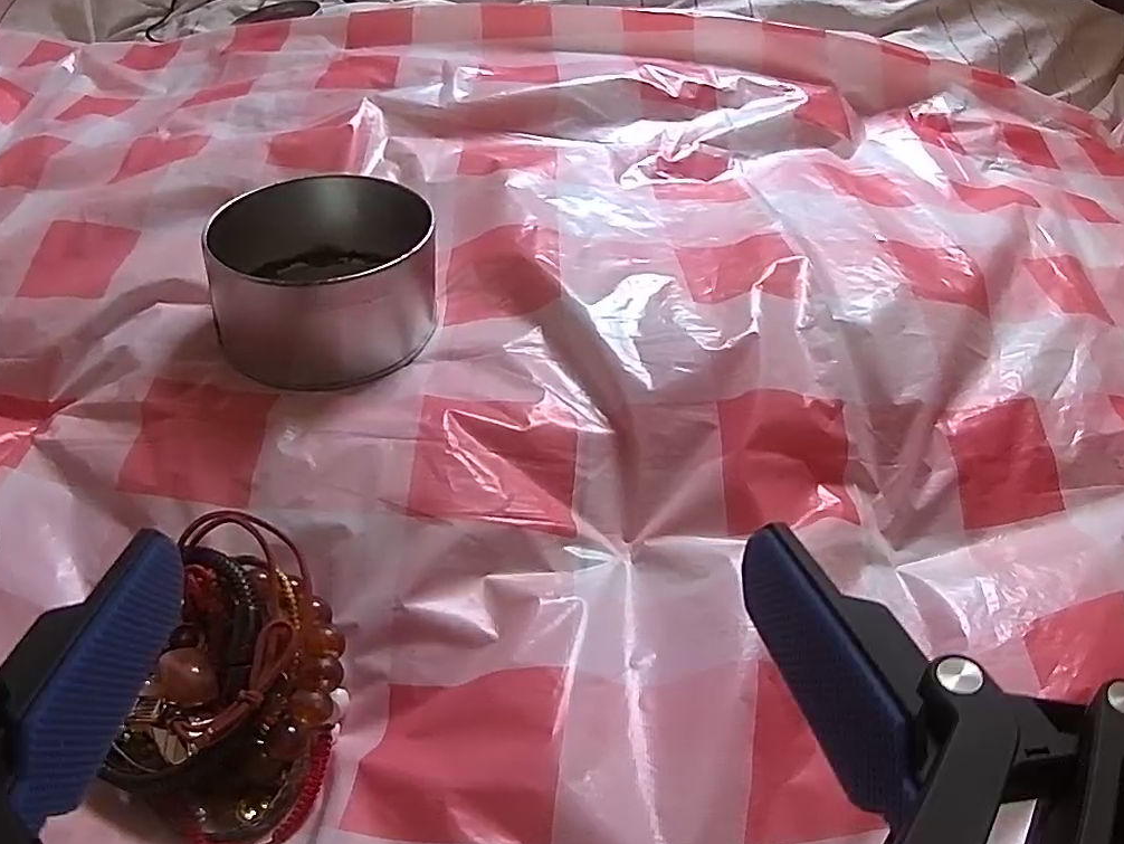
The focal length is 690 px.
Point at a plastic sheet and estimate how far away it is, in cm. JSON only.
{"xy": [1031, 364], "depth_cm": 24.1}
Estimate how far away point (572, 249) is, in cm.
31.6
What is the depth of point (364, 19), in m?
0.54
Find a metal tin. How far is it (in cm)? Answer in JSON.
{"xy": [299, 299], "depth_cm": 24.5}
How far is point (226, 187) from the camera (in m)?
0.36
